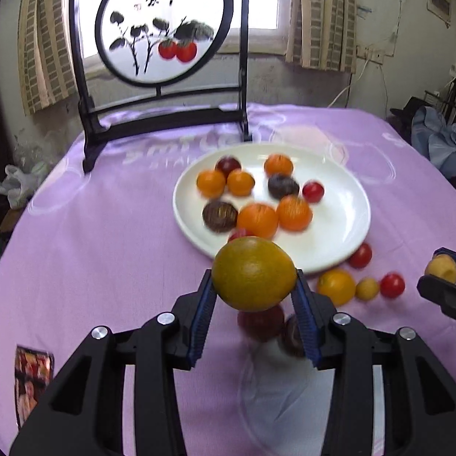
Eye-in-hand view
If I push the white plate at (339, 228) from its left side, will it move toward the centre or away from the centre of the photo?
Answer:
Away from the centre.
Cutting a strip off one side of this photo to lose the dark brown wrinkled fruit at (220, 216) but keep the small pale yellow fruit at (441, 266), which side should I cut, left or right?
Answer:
Left.
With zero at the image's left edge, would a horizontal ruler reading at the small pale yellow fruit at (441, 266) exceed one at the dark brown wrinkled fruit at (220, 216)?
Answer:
Yes.
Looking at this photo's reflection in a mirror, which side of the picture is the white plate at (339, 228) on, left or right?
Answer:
Left.
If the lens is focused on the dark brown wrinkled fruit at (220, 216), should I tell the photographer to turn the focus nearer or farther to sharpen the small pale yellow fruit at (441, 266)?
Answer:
Nearer.
